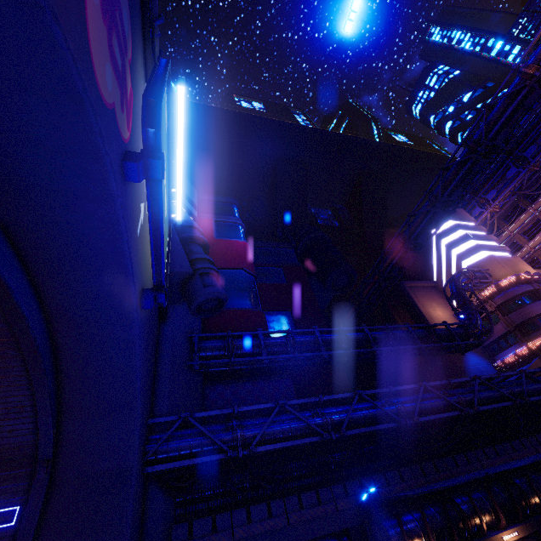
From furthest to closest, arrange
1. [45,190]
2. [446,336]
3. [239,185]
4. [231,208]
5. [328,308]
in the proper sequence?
[239,185] → [328,308] → [231,208] → [446,336] → [45,190]

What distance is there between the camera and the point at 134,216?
312 inches

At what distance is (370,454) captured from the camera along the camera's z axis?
1570 cm

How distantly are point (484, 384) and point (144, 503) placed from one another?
2418 centimetres

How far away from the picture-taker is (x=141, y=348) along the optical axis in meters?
10.1

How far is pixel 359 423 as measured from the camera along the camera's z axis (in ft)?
50.6

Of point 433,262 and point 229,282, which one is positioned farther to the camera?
point 433,262

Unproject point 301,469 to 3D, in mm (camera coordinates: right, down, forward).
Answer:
(1647, 10494, 14362)

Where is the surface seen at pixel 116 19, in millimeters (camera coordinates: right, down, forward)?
(-2976, -4834, 5264)

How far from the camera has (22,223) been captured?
243 inches

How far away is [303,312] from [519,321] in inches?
1031

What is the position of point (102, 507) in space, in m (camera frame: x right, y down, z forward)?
(-5.46, 7.71, 8.84)

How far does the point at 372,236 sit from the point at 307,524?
6898 cm

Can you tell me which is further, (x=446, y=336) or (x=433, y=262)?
(x=433, y=262)

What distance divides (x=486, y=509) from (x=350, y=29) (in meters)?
23.7

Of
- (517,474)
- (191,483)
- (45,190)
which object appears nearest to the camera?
(45,190)

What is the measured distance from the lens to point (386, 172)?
77.6m

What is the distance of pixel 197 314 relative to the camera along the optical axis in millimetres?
18088

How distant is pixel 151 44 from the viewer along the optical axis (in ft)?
26.2

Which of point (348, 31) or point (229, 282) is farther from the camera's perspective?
point (229, 282)

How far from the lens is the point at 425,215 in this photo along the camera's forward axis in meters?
26.4

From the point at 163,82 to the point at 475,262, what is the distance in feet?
152

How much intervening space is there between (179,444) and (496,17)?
122415mm
